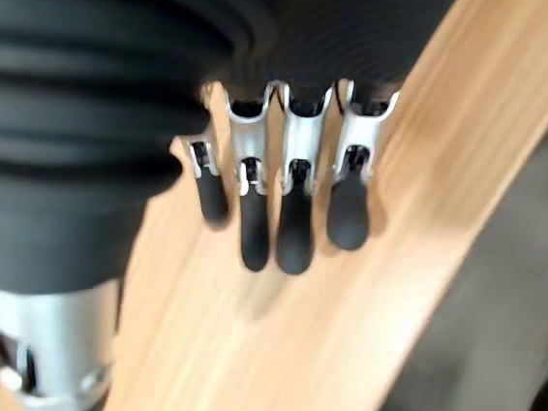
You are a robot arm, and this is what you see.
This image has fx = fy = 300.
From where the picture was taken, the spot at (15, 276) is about 5.3cm away.
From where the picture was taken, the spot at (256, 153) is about 13.4cm away.
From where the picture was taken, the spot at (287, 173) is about 13.3cm away.
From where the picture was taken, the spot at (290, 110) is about 11.6cm away.
